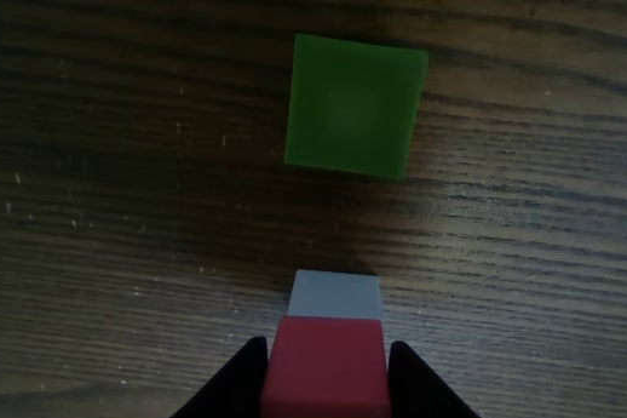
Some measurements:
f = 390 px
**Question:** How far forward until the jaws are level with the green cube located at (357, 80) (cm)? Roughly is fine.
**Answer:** ~1 cm

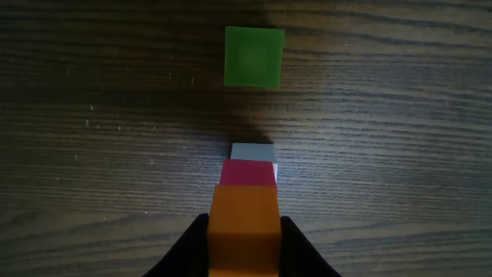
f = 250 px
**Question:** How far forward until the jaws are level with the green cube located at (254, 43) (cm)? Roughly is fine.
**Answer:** ~5 cm

